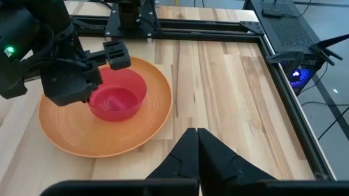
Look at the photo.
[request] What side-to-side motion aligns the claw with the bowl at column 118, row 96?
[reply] Left by 14 cm.
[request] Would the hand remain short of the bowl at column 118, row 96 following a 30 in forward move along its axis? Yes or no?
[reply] No.
